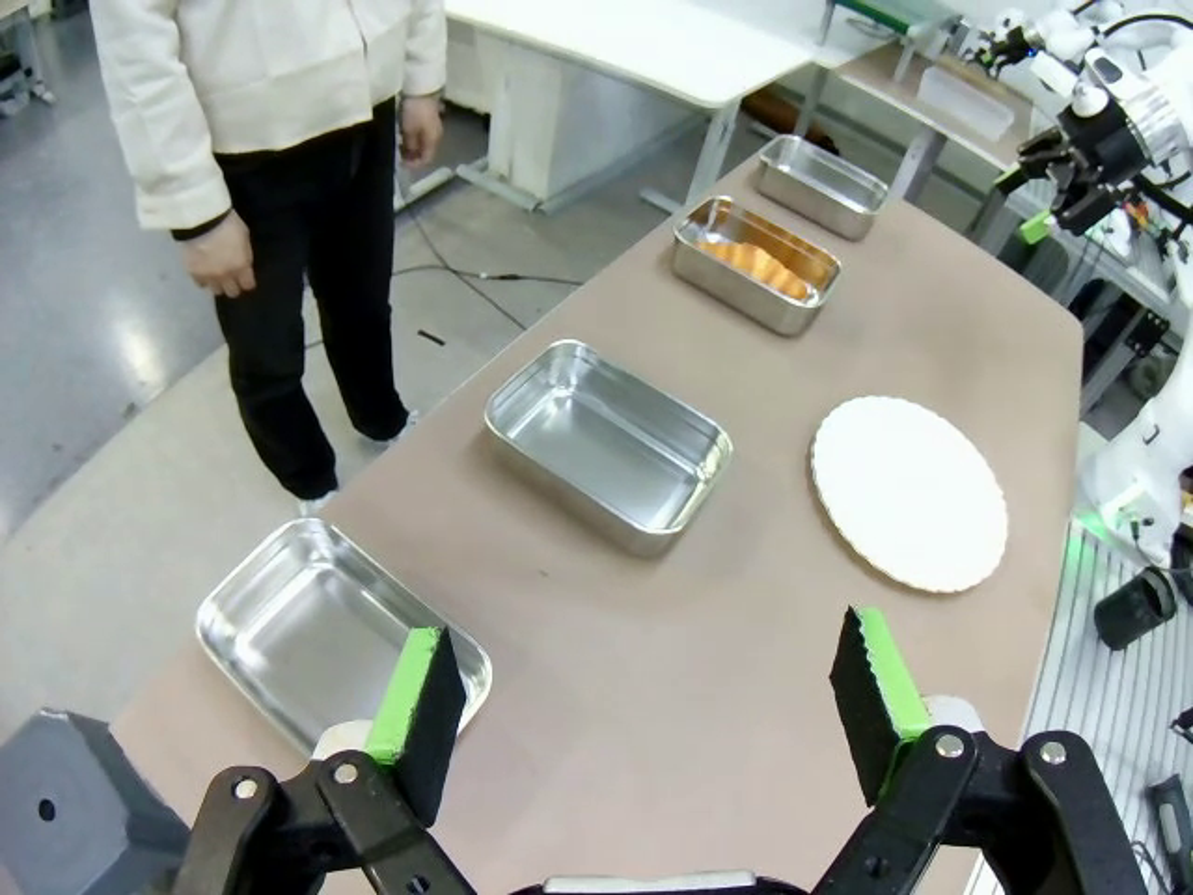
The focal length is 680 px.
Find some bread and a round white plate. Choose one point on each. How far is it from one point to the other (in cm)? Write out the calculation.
Bread: at (755, 261), depth ≈ 72.8 cm
Round white plate: at (908, 489), depth ≈ 61.5 cm
Gap in the image plane ≈ 28.1 cm
Depth gap = 72.8 − 61.5 = 11.3 cm
Distance = √(gap in the image plane² + depth gap²) = √(28.1² + 11.3²) = 30.3 cm
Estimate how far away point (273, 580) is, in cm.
44.7
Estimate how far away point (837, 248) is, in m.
0.849
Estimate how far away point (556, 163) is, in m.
2.130
